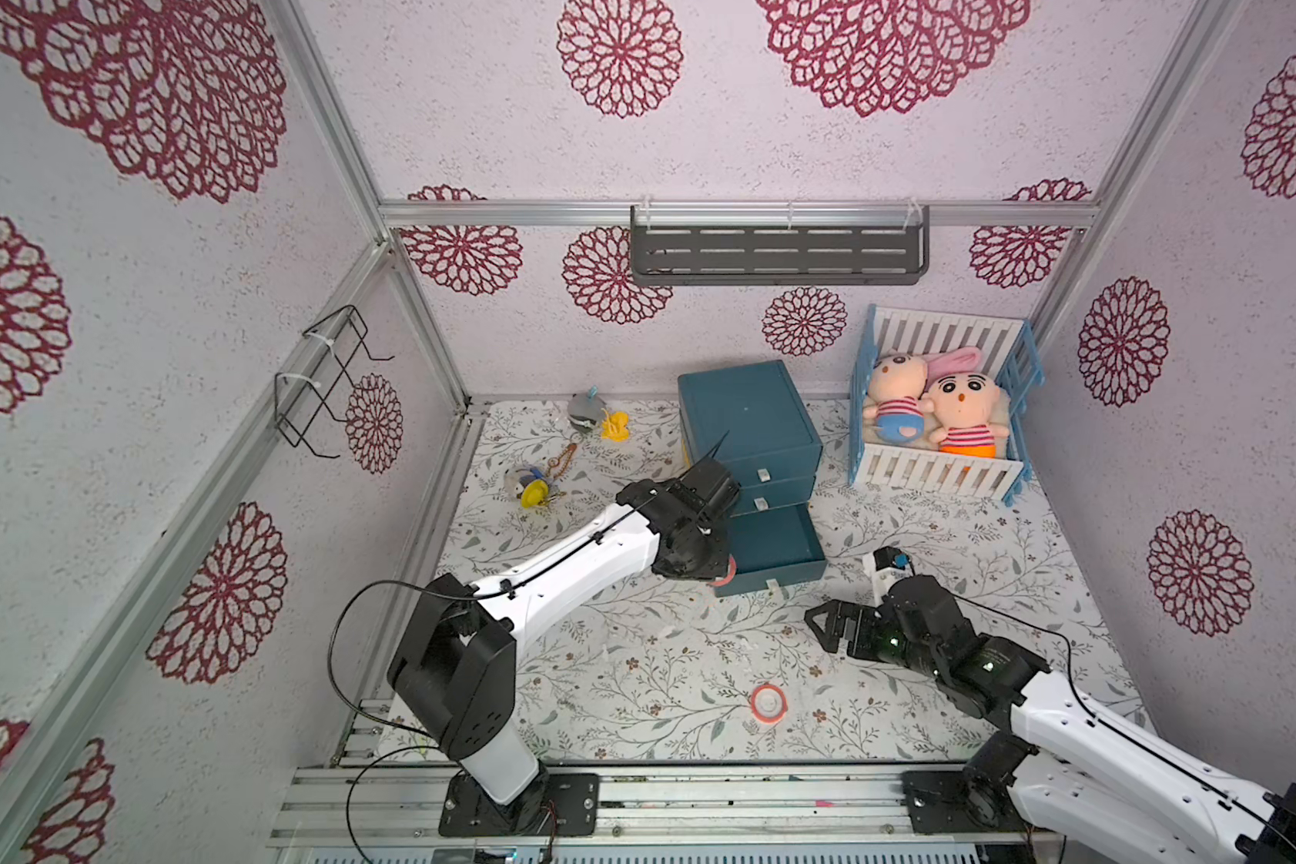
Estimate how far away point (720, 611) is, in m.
0.936
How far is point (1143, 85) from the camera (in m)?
0.829
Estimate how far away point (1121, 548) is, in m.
0.940
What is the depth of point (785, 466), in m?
0.888
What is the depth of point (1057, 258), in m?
1.045
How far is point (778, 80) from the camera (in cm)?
81.9
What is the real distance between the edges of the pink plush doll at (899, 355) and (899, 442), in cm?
16.9
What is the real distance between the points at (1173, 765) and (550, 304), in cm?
108.3
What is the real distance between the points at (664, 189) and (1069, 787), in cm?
96.2
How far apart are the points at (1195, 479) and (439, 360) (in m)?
1.304
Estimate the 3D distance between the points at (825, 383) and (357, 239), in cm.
92.4
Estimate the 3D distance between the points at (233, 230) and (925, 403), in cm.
104.4
